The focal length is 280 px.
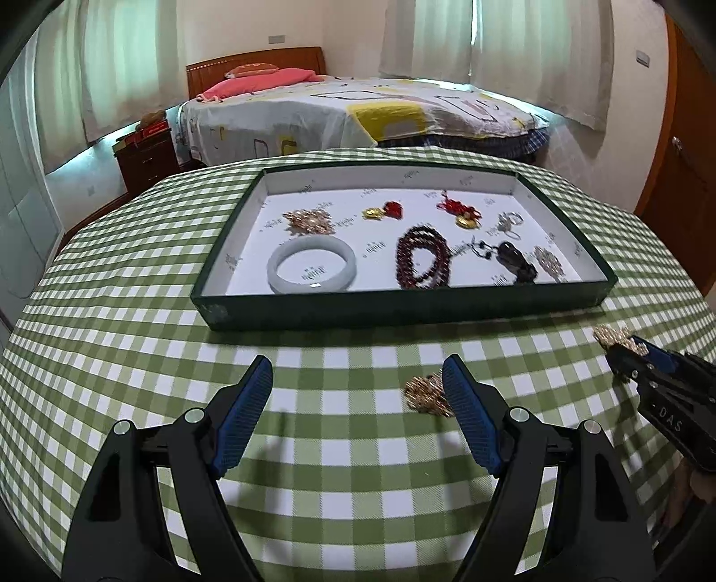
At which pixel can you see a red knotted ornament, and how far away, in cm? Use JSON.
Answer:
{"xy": [460, 210], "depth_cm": 27.0}

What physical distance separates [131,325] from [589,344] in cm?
37.5

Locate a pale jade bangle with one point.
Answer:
(311,264)

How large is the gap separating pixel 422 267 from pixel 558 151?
1.701 m

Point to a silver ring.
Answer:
[513, 218]

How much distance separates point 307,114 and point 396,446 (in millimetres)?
644

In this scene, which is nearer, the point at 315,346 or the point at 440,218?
the point at 315,346

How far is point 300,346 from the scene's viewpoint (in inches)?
6.59

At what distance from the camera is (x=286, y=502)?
10.1cm

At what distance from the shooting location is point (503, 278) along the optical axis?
0.208 metres

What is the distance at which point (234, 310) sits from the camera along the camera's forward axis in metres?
0.156

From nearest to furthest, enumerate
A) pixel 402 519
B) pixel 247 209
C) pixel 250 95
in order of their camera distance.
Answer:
pixel 402 519
pixel 247 209
pixel 250 95

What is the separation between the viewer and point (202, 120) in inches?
43.69

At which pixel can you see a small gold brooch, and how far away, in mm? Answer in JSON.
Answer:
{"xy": [424, 394], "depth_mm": 138}

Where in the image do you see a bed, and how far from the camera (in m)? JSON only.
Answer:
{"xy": [358, 116], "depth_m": 0.465}

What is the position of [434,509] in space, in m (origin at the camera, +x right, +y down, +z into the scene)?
(0.037, 0.106, 0.098)

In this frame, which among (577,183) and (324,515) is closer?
(324,515)

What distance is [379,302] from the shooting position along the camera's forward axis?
156 mm

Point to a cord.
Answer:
(512,259)

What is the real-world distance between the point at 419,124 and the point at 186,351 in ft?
2.117

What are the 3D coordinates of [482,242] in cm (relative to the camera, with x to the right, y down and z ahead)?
(11.4, -4.3, 23.4)

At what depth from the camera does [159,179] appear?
1514 mm

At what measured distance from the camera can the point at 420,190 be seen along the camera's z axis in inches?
12.41
